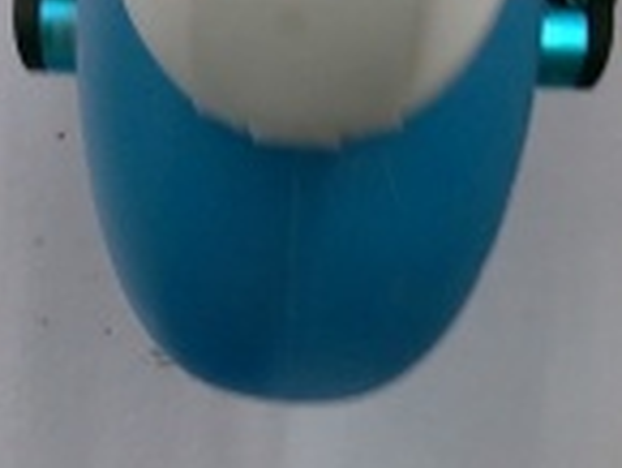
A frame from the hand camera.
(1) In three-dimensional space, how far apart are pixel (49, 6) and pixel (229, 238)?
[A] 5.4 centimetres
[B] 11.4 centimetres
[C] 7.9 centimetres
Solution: [C] 7.9 centimetres
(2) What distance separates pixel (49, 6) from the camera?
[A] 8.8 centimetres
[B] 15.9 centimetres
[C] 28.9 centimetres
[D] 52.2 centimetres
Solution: [B] 15.9 centimetres
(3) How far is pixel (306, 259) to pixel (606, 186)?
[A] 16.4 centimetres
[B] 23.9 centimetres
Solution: [B] 23.9 centimetres
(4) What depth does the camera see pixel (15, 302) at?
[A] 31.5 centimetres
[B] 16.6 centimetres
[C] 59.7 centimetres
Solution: [A] 31.5 centimetres
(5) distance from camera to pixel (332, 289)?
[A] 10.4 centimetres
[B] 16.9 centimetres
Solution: [A] 10.4 centimetres
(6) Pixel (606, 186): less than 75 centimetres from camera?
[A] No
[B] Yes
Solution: [B] Yes
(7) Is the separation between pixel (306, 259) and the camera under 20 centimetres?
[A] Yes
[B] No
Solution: [A] Yes
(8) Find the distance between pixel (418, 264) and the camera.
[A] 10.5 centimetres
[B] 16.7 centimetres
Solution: [A] 10.5 centimetres
